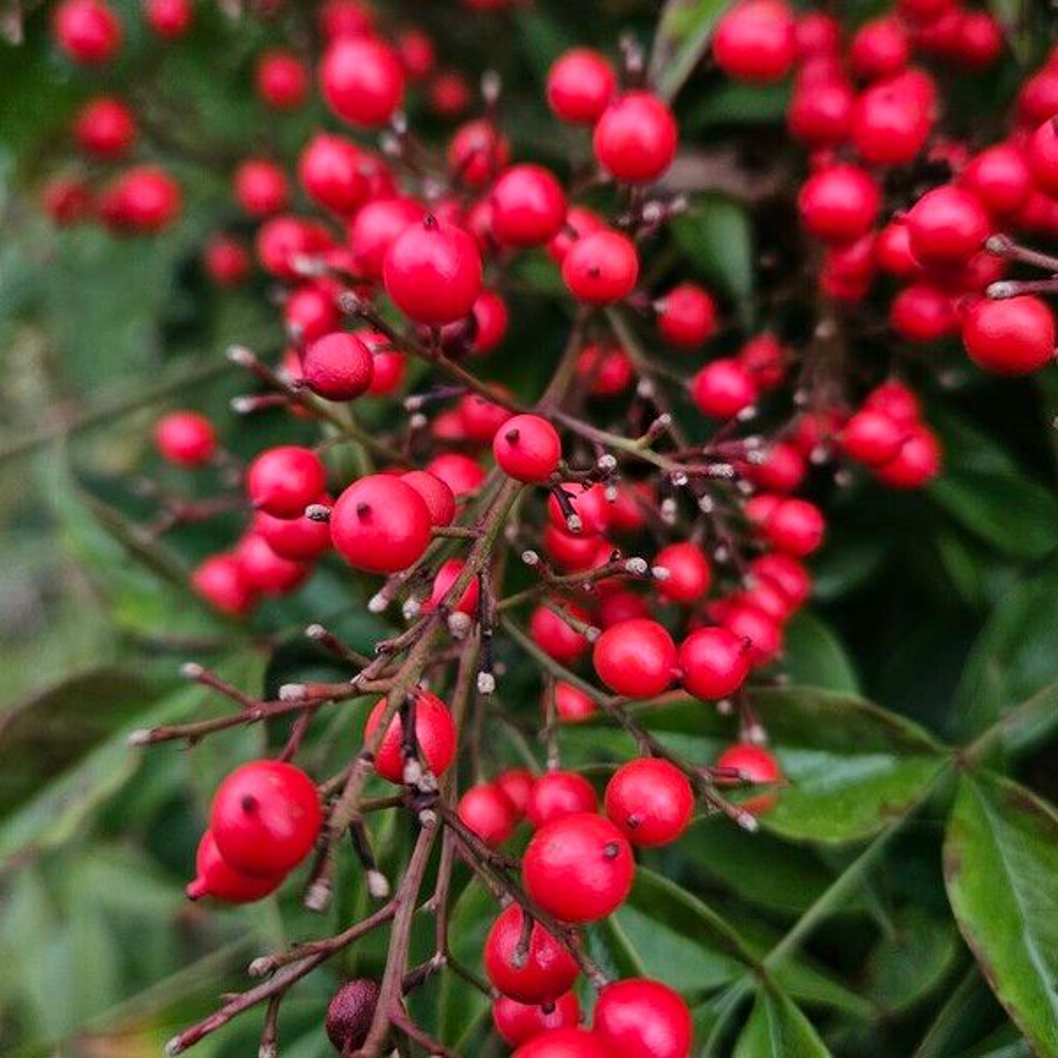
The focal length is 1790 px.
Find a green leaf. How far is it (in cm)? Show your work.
Position in the image: (720, 247)
Opposite edges: (697, 198), (752, 320)
Apparent span = √((752 - 697)² + (320 - 198)²) = 134 px
Real span ≈ 1.4 cm
Distance from the camera = focal length · real span / apparent span = 1790 · 1.4 / 134 = 18.7 cm
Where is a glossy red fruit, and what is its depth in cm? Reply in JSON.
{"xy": [265, 817], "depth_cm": 12.9}
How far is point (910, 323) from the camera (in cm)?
17.1
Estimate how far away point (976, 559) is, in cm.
18.6
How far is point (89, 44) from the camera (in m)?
0.22
